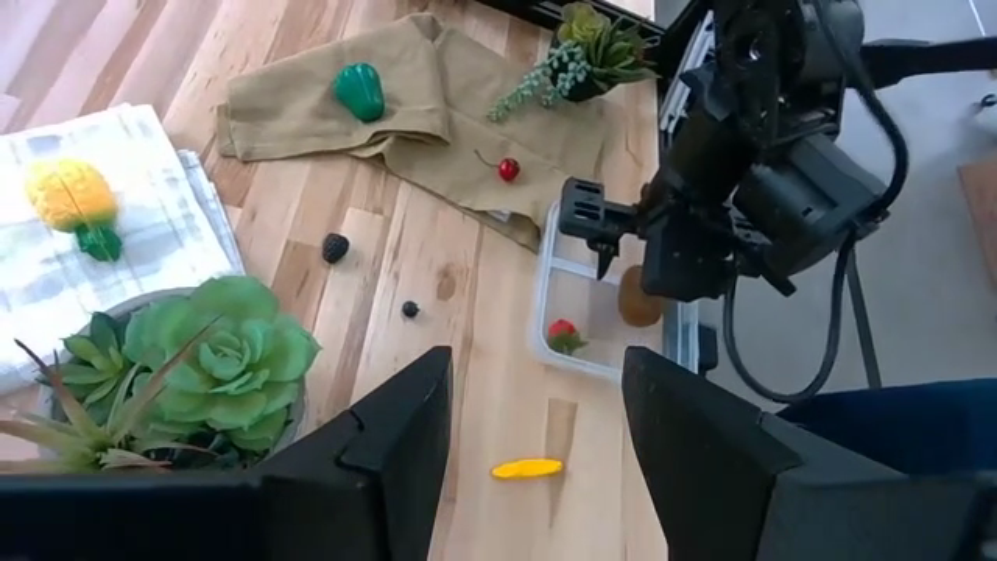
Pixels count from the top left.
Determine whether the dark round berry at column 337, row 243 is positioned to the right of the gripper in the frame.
no
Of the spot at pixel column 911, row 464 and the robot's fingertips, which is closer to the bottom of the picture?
The spot at pixel column 911, row 464 is closer to the bottom edge than the robot's fingertips.
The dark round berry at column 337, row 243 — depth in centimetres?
Maybe 45.7 centimeters.
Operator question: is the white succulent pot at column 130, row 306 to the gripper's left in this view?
yes
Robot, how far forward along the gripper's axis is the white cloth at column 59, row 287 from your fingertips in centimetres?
That'd be 24.9 centimeters.
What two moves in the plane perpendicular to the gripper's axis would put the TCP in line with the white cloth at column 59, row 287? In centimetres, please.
The sideways and vertical offset from the gripper's axis to the white cloth at column 59, row 287 is 33.8 centimeters left and 7.2 centimeters down.
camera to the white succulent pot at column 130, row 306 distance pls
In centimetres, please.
The camera is 28.8 centimeters from the white succulent pot at column 130, row 306.
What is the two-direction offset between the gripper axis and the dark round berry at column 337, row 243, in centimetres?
The sideways and vertical offset from the gripper's axis to the dark round berry at column 337, row 243 is 16.0 centimeters left and 6.6 centimeters down.
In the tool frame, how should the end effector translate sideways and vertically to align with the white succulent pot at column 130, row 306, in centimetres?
The in-plane displacement from the gripper axis to the white succulent pot at column 130, row 306 amounts to 22.5 centimeters left and 5.4 centimeters down.
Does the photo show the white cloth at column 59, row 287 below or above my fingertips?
The white cloth at column 59, row 287 appears above the fingertips in the photo.
